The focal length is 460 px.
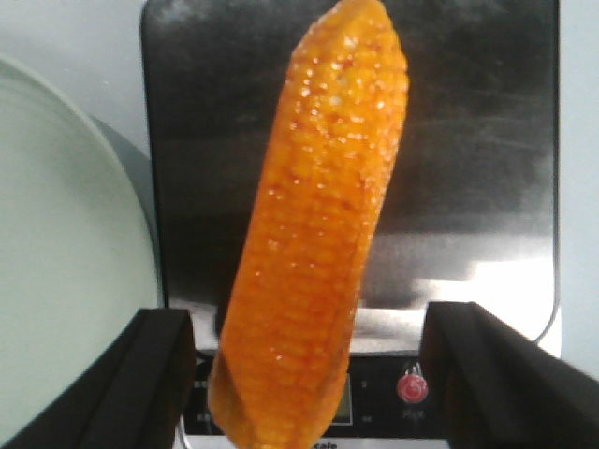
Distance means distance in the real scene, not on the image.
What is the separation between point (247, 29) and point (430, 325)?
0.110 metres

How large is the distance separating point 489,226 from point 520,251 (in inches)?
0.51

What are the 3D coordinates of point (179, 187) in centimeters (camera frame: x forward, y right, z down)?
(16.4, -4.2, -0.9)

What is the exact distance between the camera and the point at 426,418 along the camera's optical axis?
0.582 feet

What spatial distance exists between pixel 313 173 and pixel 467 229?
64 mm

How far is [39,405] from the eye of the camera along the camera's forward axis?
0.217 m

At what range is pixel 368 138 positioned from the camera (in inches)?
4.72

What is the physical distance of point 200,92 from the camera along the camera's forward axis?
15.9 cm

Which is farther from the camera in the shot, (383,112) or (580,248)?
(580,248)

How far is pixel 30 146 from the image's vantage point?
0.203m

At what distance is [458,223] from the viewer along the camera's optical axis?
15.4 centimetres

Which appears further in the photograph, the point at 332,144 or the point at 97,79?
the point at 97,79

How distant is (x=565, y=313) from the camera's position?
189 mm

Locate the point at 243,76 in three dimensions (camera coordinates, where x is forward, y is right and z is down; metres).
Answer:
(0.157, -0.018, -0.047)

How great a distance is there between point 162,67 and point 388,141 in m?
0.086

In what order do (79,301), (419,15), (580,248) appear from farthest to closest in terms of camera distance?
1. (79,301)
2. (580,248)
3. (419,15)

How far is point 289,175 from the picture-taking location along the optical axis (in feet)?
0.403

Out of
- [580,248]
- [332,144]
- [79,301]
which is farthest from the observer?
[79,301]

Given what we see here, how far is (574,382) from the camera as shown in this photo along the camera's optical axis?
81 mm

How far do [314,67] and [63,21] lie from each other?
0.455 ft

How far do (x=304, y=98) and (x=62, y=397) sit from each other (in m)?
0.086

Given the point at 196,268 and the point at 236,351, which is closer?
the point at 236,351

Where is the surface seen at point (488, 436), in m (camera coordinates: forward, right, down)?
(0.080, 0.033, 0.038)
